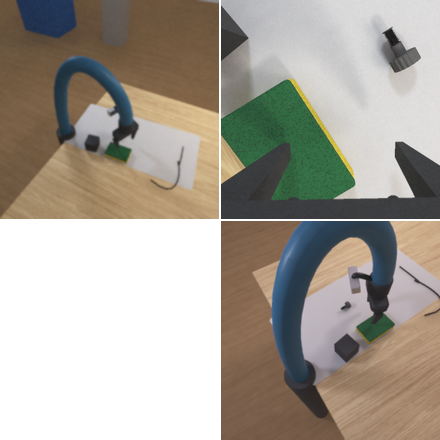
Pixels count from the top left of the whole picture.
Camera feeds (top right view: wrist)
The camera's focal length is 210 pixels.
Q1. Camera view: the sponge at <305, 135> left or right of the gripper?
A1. left

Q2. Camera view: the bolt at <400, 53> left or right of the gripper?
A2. right

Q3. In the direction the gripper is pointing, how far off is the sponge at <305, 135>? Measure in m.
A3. 0.010 metres

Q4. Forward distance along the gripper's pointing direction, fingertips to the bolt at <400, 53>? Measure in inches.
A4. 0.9 inches

